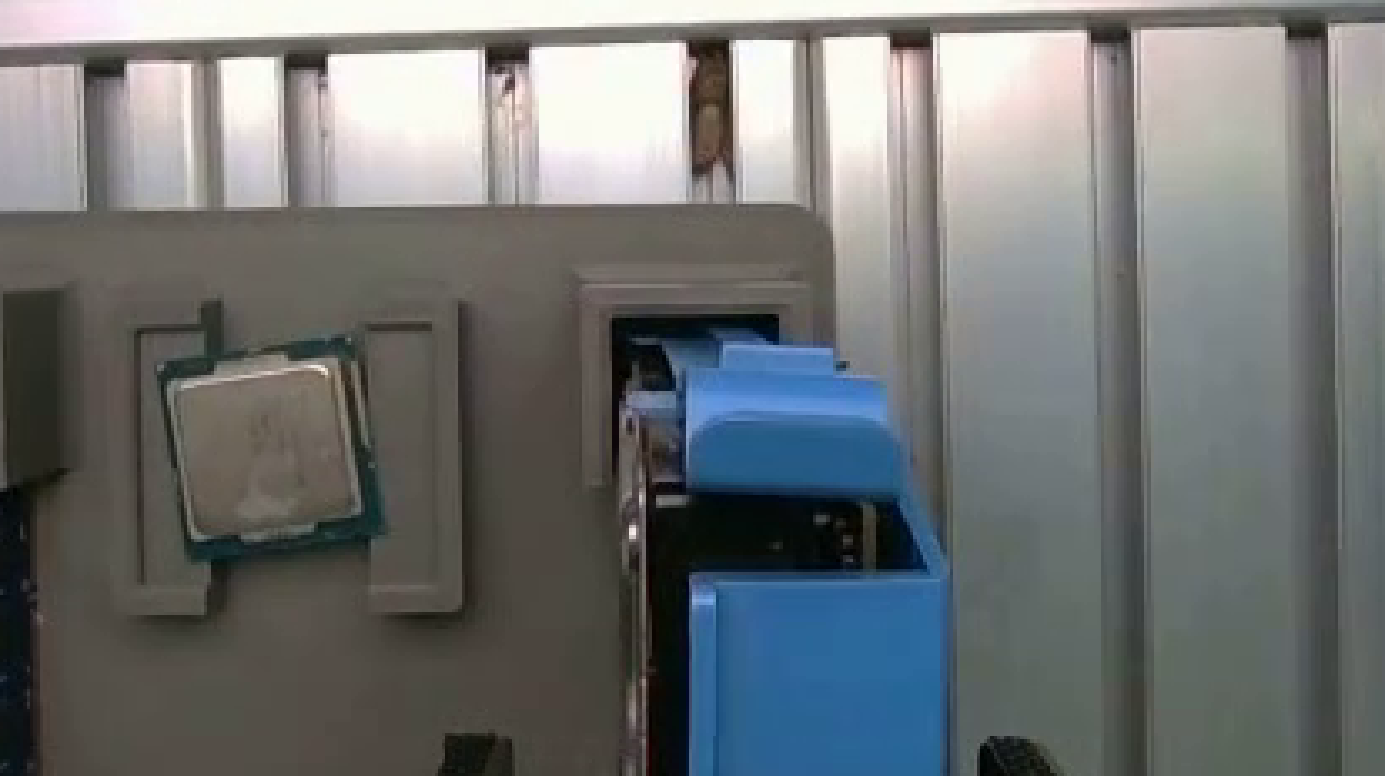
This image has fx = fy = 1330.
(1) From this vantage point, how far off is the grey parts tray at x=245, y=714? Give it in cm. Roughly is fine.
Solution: 26cm
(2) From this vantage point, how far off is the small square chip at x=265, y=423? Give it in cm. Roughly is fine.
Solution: 24cm
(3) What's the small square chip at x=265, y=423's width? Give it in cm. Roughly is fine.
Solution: 4cm
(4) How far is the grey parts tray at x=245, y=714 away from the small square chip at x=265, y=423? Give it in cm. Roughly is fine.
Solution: 6cm
